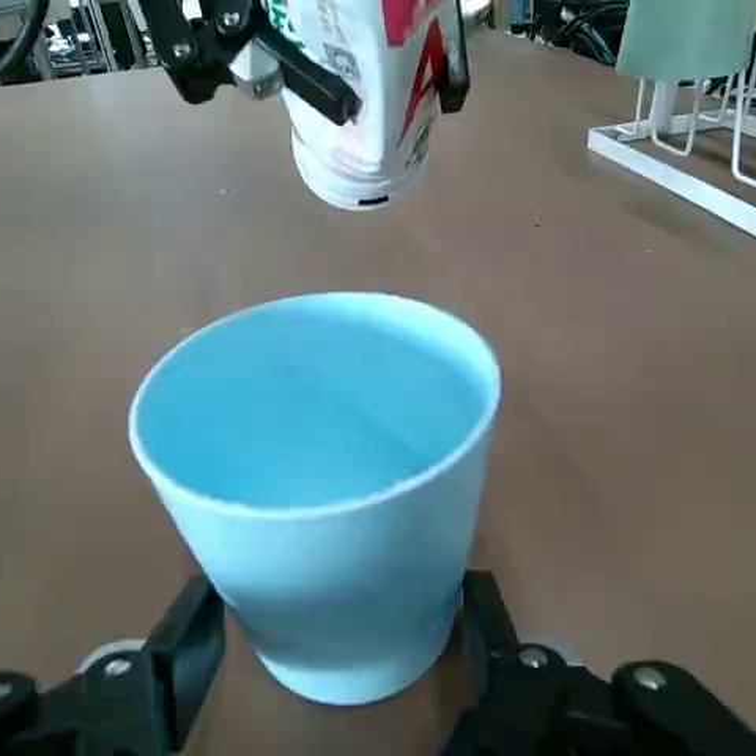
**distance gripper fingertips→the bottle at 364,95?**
14.2 centimeters.

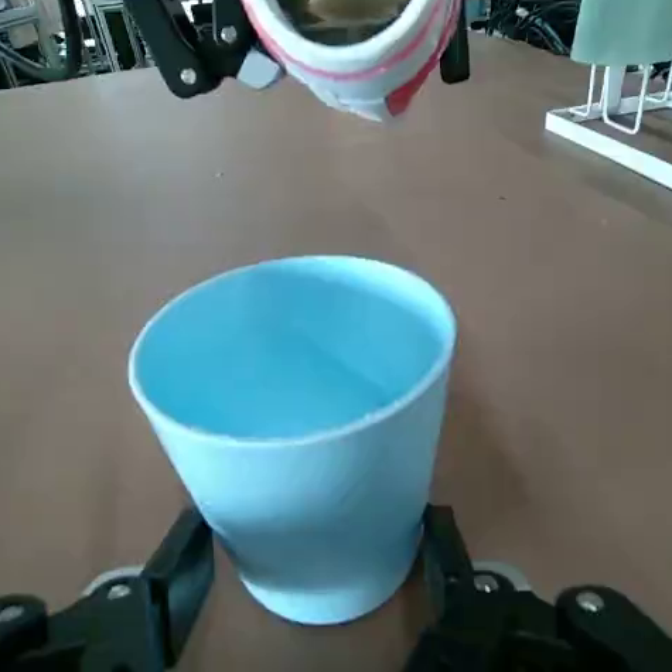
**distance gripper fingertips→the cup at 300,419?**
3.6 centimeters.

